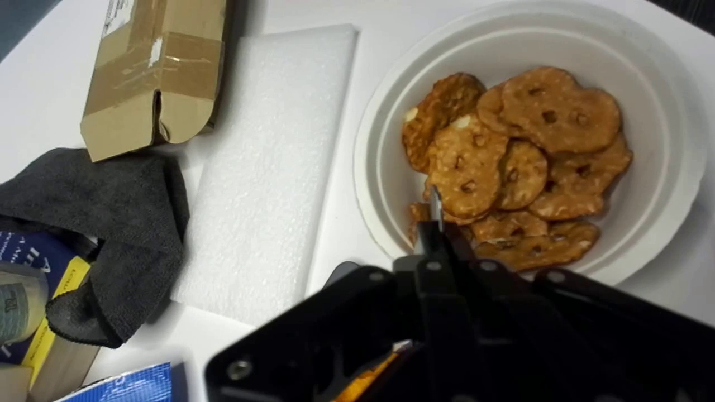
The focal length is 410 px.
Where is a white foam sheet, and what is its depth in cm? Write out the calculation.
Location: (254, 219)
Edge pixels: (232, 318), (300, 30)
Size in the image = √((300 - 232)² + (318 - 30)²) = 296 px
True size ≈ 23.3 cm
Depth = focal length · true size / size in the image = 410 · 23.3 / 296 = 32.3 cm
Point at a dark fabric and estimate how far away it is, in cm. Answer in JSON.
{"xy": [113, 200], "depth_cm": 32.7}
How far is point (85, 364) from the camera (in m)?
0.343
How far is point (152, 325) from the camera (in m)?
0.332
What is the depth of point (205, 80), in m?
0.320
